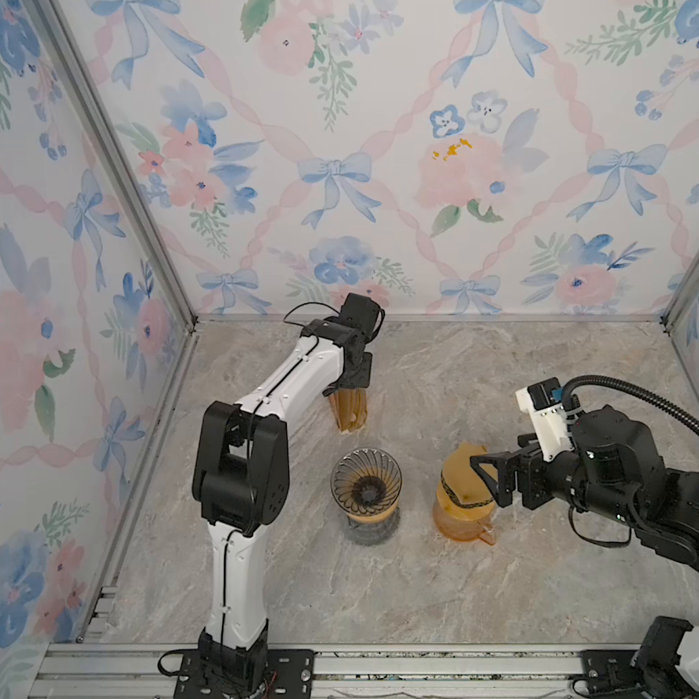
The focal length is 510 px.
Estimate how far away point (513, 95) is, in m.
0.895
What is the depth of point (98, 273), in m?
0.927
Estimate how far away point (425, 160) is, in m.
0.986
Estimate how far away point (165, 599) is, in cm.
83.1
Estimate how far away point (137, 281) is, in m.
1.065
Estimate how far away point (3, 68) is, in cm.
70.1
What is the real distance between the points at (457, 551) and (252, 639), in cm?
37.5
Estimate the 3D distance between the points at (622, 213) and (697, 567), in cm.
80.8
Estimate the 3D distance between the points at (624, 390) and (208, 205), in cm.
91.9
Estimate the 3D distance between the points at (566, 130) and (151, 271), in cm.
90.9
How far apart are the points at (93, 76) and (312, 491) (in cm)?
81.3
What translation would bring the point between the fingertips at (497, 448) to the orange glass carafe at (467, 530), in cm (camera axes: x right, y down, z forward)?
-1.3, 17.7, 20.9
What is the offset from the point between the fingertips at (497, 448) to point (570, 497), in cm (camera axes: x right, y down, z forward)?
6.0, 3.7, -12.0
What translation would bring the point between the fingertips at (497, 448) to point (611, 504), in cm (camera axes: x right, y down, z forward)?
8.8, 3.3, -16.4
